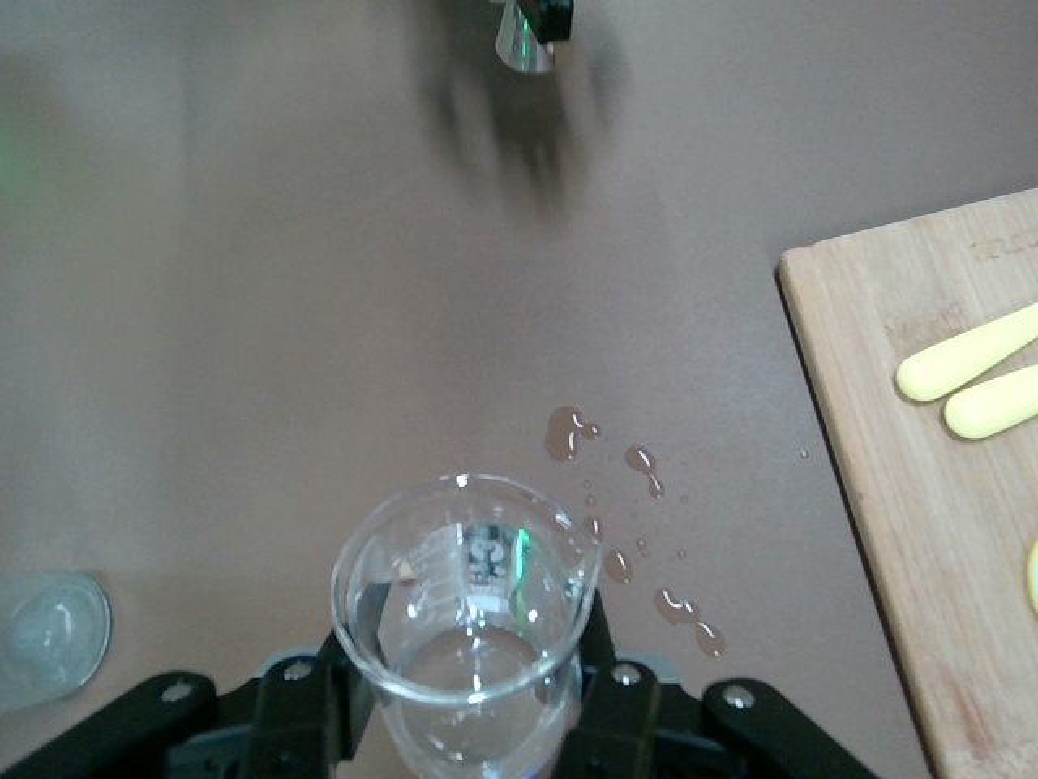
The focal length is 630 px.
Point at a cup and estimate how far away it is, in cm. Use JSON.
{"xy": [463, 585], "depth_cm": 16.8}
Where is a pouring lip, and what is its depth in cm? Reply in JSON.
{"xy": [347, 575], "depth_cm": 14.6}
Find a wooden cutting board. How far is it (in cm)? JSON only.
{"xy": [943, 503], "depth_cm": 27.6}
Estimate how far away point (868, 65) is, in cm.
35.2
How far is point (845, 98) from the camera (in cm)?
35.0
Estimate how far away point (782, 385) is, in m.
0.319
